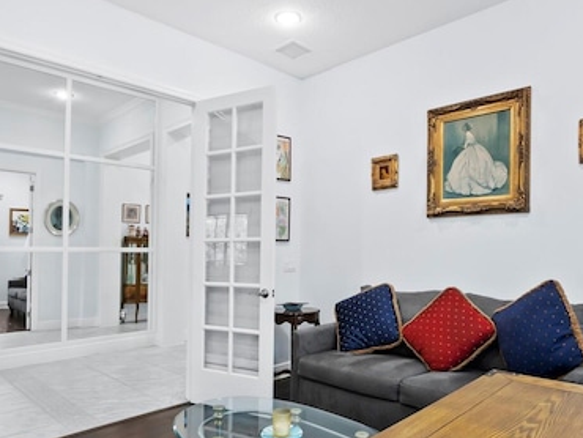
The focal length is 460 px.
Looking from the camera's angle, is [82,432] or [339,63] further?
[339,63]

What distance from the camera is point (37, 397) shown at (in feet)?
11.4

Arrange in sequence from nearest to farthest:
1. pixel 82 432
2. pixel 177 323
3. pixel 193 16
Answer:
pixel 82 432 < pixel 193 16 < pixel 177 323

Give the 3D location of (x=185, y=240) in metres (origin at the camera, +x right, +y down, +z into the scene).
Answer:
(-1.28, 0.28, 5.64)

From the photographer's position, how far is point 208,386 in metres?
3.38

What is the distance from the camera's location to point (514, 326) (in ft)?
7.91

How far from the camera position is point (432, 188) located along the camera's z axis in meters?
3.39

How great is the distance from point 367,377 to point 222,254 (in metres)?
1.46

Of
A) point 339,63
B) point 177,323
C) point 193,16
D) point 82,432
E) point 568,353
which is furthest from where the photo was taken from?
point 177,323

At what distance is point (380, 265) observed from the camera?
373 cm

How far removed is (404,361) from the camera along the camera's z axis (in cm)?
281

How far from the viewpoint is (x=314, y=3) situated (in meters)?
3.23

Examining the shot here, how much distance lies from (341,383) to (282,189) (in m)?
2.04

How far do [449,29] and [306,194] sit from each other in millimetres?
1829

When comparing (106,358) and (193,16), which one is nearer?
(193,16)

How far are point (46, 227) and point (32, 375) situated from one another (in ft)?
7.99

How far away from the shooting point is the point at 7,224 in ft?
23.7

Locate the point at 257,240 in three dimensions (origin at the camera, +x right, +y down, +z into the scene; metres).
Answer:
(-0.23, 0.16, 3.32)

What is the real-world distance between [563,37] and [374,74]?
4.78 feet

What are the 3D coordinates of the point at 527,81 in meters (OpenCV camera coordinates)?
(1.54, -0.89, 2.98)

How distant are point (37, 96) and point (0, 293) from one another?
374 centimetres

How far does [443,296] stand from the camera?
2.87m
